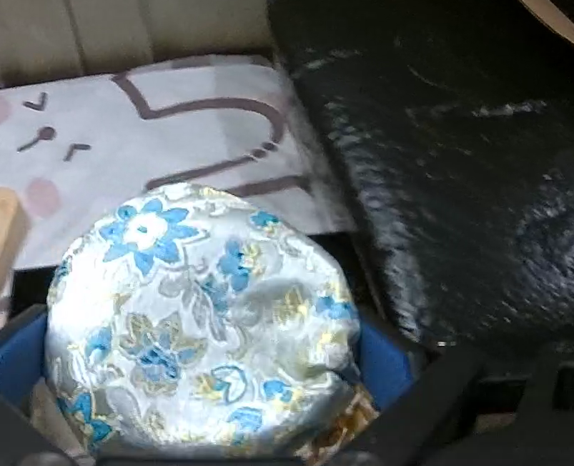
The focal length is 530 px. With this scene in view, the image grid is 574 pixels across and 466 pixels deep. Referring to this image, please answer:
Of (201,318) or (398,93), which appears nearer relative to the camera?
(201,318)

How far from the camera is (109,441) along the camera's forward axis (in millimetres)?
107

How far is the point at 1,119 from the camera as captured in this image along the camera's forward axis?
17.66 inches

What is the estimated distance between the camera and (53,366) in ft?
0.378

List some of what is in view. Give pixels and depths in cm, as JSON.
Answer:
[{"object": "floral brocade pouch", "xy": [201, 331], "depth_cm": 12.0}]

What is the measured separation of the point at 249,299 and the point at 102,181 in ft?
1.054

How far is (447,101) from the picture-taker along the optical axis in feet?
1.130

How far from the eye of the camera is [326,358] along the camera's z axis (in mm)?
120

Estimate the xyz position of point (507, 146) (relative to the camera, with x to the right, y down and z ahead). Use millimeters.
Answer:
(144, -52, 319)

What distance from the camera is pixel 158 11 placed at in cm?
46.1

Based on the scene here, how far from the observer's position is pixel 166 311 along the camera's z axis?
121 mm

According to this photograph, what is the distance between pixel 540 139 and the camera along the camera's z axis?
1.056 feet

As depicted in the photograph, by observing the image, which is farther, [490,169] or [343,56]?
[343,56]

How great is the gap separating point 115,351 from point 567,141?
0.318m

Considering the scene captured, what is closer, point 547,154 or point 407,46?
point 547,154

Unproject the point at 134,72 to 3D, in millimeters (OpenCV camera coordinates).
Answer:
(-147, -157, 490)

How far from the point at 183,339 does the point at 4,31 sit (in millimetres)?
456

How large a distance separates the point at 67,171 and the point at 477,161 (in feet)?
1.042
